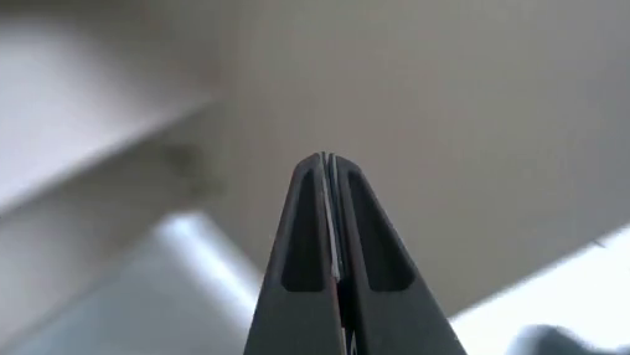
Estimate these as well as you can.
**how far apart point (21, 132) and point (34, 31)
[millimeters] Digits only.**
140

**Compute the depth of point (6, 117) in camera coordinates. [millimeters] Digits only.**
358

**Which is the closer of the two, point (20, 19) or point (127, 216)?**
point (20, 19)

**Is it point (21, 132) or point (75, 309) that's closer to the camera?**
point (21, 132)

**depth from camera for point (34, 31)
[millimeters] Digits only.**
425

**What is the distance between the camera and point (239, 318), in millimeters? Digits only.**
796

**Based on this photo, what's the distance between point (239, 318) and point (6, 117), in millimeters? Digits only.**
569

